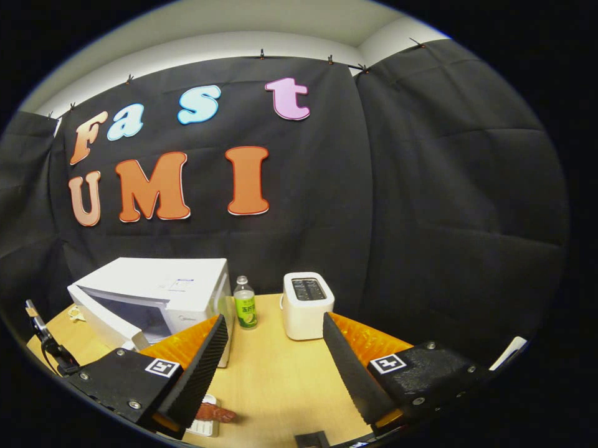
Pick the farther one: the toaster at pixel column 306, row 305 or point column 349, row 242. Point column 349, row 242
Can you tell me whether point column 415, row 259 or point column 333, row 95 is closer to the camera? Point column 415, row 259
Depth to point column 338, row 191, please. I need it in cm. Around 87.3 cm
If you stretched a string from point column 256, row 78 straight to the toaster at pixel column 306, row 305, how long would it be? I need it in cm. Around 107.6 cm
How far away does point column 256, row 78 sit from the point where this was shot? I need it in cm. Around 70.0 cm
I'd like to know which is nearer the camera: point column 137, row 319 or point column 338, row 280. Point column 137, row 319
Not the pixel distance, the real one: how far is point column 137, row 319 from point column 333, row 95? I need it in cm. Around 137.4 cm
